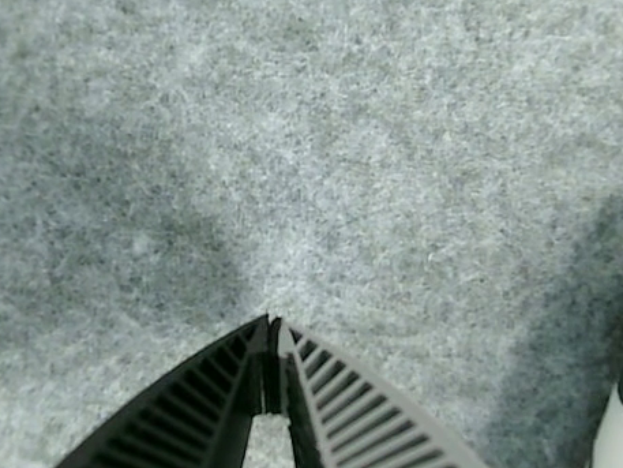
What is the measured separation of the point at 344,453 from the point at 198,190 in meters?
0.064

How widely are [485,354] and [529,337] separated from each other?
0.010 m

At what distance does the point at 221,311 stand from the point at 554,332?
0.239ft

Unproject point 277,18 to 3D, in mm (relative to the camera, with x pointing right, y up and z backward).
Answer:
(-7, 43, -125)

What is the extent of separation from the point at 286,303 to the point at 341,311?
12 mm

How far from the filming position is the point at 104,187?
12.3 centimetres

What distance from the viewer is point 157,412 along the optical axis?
0.294 ft

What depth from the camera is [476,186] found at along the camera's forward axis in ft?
0.436

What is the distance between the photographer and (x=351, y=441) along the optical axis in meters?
0.085

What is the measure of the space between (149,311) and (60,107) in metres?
0.044

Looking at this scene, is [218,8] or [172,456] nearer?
[172,456]

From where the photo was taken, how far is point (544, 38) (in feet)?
0.435

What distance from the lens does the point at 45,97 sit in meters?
0.121

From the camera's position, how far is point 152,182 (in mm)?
124

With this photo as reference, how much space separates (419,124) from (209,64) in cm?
4.5

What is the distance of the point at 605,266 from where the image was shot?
0.138 m

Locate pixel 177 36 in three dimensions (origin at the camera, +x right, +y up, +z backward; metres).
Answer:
(-0.027, 0.039, -0.123)

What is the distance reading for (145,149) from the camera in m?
0.124

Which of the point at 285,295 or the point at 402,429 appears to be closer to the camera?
the point at 402,429

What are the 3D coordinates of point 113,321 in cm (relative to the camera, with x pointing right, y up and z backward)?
(-4.0, -1.8, -12.5)

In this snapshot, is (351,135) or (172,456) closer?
(172,456)
